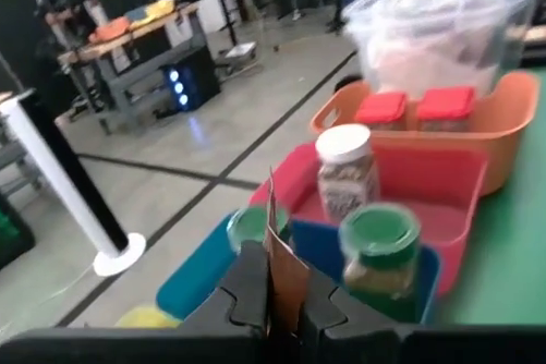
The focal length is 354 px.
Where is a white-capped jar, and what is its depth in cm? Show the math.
Location: (345, 171)
Edge pixels: (317, 177), (376, 167)
Apparent size = sqrt((376 - 317)^2 + (177 - 167)^2) = 60 px
True size: about 5.2 cm
Depth = focal length * true size / apparent size = 354 * 5.2 / 60 = 30.7 cm
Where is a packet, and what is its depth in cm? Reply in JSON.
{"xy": [286, 285], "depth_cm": 7.8}
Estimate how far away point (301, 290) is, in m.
0.072
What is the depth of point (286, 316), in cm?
7.8
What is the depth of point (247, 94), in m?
3.576
